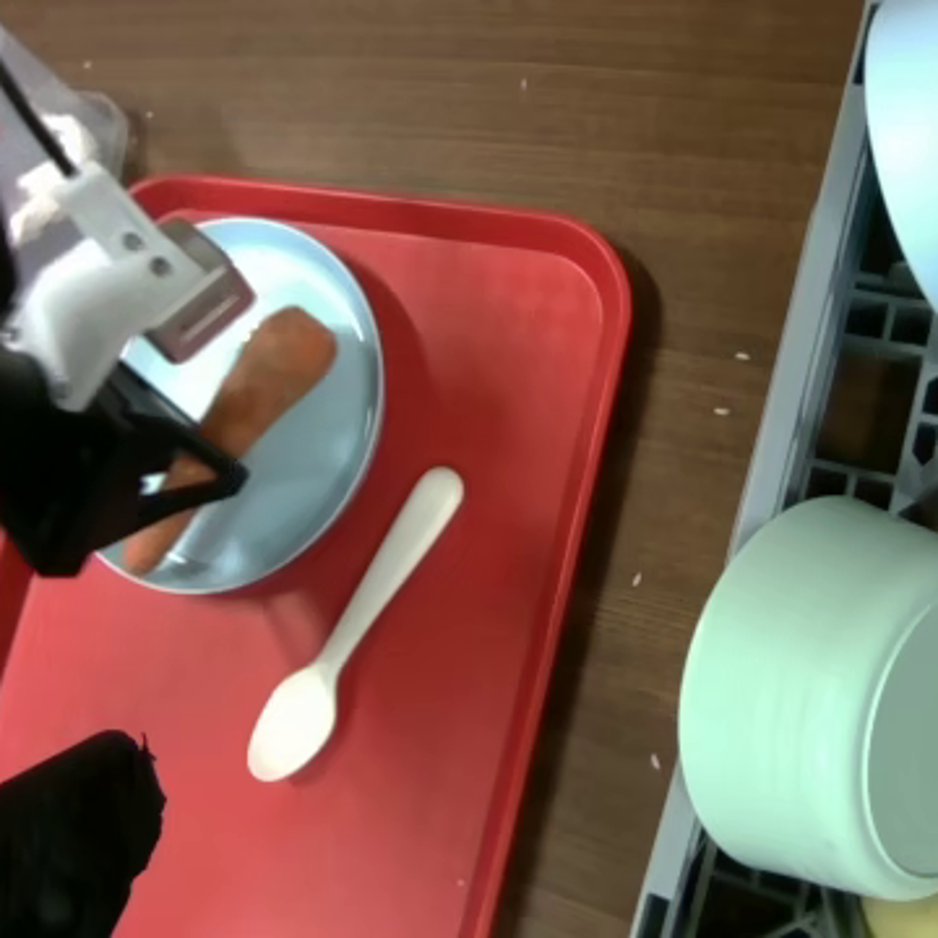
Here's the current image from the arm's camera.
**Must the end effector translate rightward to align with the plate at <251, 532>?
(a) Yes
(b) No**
(b)

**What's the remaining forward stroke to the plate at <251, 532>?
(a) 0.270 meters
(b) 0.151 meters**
(a)

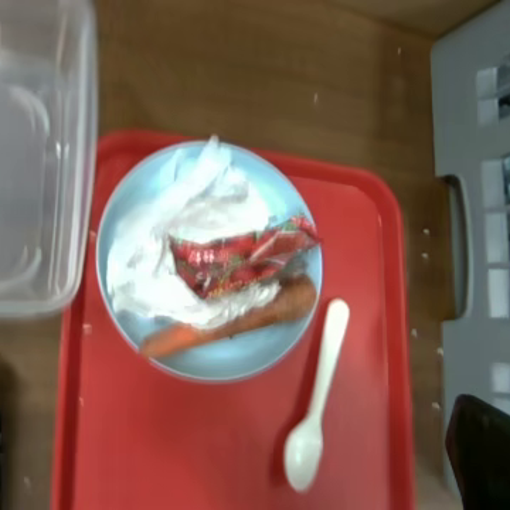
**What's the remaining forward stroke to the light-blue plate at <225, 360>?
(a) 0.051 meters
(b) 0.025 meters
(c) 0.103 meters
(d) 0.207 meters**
(d)

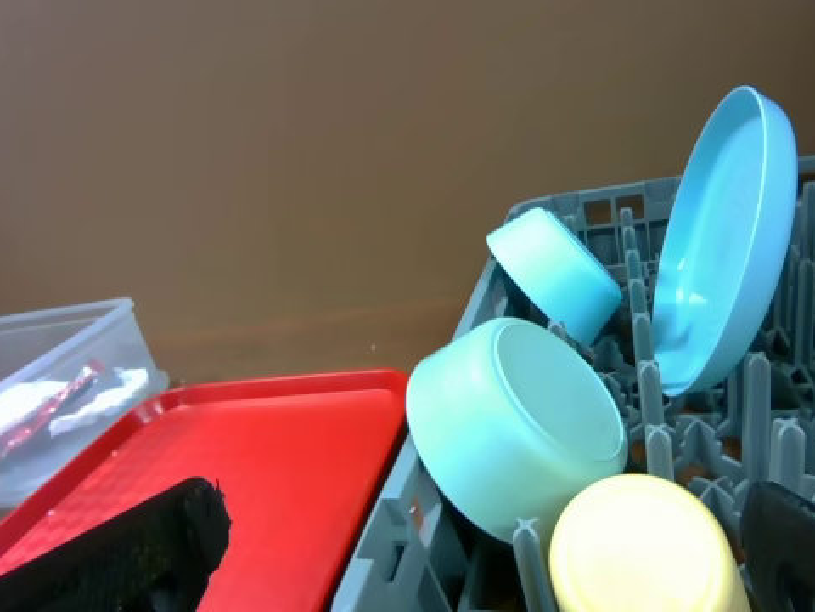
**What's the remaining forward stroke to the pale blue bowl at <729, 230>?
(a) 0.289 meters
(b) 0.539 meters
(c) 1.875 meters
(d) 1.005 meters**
(a)

